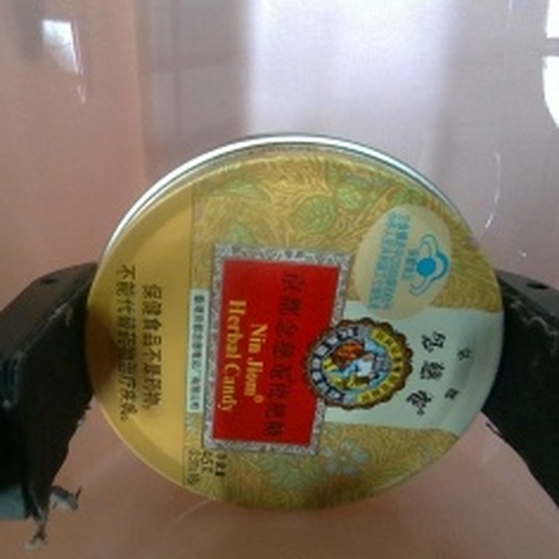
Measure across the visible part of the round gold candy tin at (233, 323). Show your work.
Actual size ≈ 6.7 cm
Endpoints: (88, 323), (500, 323)
Apparent size = 500 − 88 = 412 px
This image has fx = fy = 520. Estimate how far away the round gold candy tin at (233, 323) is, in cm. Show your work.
Distance from the camera = focal length × actual size / apparent size = 520 × 6.7 / 412 = 8.5 cm
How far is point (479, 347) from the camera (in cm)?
8.4
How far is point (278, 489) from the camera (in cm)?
9.5
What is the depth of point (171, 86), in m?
0.17
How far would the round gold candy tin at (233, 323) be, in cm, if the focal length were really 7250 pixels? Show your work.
Distance from the camera = focal length × actual size / apparent size = 7250 × 6.7 / 412 = 117.9 cm
